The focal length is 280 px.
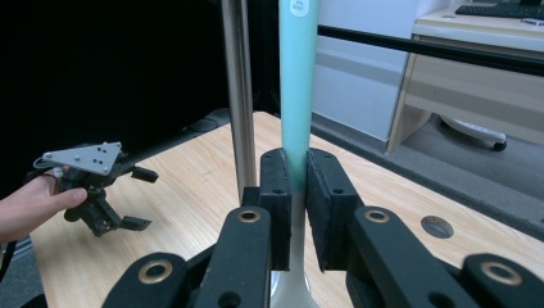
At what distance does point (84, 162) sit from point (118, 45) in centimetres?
114.9

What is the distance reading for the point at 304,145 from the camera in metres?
0.096

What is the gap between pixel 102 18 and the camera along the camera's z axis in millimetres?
1188

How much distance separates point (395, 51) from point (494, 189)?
860 mm

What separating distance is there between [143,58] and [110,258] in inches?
47.60

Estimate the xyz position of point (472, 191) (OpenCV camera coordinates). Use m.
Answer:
(1.014, 0.192, 1.394)

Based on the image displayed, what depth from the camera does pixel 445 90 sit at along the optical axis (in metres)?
1.307

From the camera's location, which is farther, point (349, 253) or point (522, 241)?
point (522, 241)

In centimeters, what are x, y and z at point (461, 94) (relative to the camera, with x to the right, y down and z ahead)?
(86.8, -27.2, 126.7)

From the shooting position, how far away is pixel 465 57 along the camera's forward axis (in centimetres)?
92.8

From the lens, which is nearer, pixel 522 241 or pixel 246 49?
pixel 246 49

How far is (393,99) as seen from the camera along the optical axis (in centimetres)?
150.5

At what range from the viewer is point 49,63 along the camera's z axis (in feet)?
3.672

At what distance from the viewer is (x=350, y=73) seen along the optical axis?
1.627 m

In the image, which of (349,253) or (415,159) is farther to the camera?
(415,159)

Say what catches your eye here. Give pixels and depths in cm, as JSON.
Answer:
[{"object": "teal spatula", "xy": [295, 90], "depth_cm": 8.7}]

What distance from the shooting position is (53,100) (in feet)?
3.875

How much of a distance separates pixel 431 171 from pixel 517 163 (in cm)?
51.1
